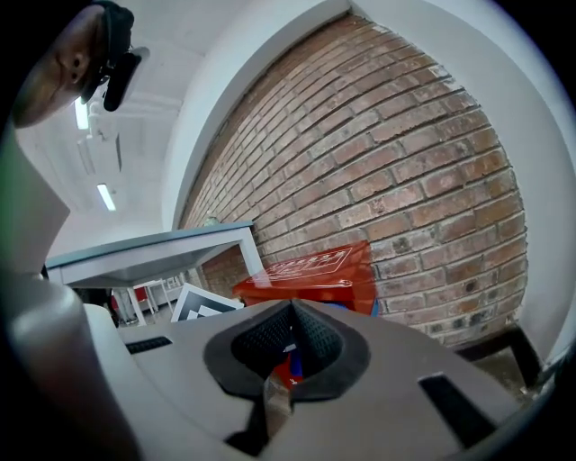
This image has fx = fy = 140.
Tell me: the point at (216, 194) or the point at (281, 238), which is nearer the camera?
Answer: point at (281, 238)
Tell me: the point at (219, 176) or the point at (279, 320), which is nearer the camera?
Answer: point at (279, 320)
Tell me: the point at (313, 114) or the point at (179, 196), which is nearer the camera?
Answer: point at (313, 114)
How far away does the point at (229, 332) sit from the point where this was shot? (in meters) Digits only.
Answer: 0.056
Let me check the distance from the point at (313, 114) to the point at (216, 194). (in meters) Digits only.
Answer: 0.780
